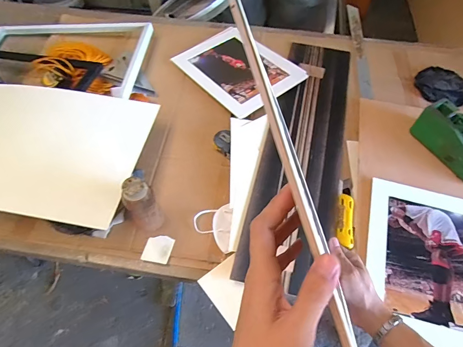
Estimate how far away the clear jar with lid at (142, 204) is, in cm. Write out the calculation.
Edge pixels: (128, 178), (155, 231)
Real size ≈ 12.2 cm
Apparent size = √((155 - 128)² + (231 - 178)²) = 59 px
Focal length ≈ 320 px
Distance = focal length · real size / apparent size = 320 · 12.2 / 59 = 66.2 cm
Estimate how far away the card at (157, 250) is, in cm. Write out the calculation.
Edge pixels: (162, 235), (153, 262)
Real size ≈ 6.3 cm
Apparent size = √((162 - 153)² + (262 - 235)²) = 28 px
Distance = focal length · real size / apparent size = 320 · 6.3 / 28 = 72.0 cm
